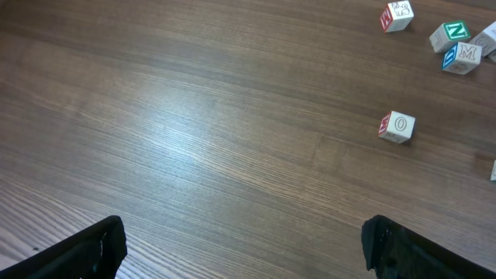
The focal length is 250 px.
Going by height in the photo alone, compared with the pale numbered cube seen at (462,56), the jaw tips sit lower.
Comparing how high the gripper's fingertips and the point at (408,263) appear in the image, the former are higher.
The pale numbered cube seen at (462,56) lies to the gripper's right.
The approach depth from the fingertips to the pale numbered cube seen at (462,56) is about 28.7 cm.
